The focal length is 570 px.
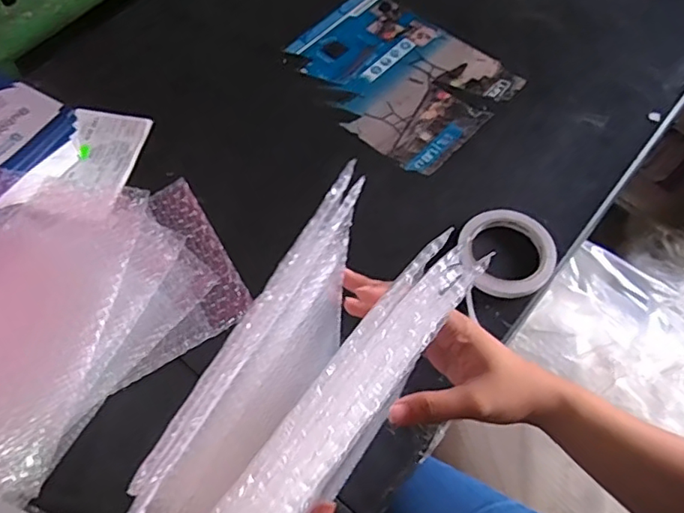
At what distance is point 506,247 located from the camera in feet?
2.030

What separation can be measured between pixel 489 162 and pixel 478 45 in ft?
0.705

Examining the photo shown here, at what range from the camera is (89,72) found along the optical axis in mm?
779

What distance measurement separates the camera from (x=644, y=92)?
2.418 feet

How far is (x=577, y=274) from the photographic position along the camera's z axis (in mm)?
1029

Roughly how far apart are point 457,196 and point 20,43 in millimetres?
713

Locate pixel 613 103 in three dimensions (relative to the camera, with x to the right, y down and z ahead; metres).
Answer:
(0.339, -0.191, 0.728)

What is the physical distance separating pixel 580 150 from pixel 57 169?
24.05 inches

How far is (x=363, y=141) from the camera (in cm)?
70.1

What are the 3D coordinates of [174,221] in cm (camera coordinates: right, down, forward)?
(-18.1, -3.7, 61.2)

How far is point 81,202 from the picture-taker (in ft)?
1.986

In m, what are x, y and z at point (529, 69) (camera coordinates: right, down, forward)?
(0.243, -0.241, 0.753)

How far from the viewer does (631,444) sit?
35.9 centimetres

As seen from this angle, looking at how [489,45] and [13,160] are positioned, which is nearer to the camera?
[13,160]

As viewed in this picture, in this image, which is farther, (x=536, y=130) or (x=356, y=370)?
(x=536, y=130)

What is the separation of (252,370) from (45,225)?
40.2cm

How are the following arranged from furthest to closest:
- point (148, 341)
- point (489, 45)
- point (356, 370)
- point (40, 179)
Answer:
point (489, 45) > point (40, 179) > point (148, 341) > point (356, 370)

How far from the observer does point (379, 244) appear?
59.8 cm

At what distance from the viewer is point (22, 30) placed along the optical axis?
2.860ft

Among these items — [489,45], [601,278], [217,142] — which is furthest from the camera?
[601,278]

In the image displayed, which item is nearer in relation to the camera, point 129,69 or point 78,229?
point 78,229

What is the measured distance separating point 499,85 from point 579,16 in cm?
18.6

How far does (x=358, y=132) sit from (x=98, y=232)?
12.74 inches
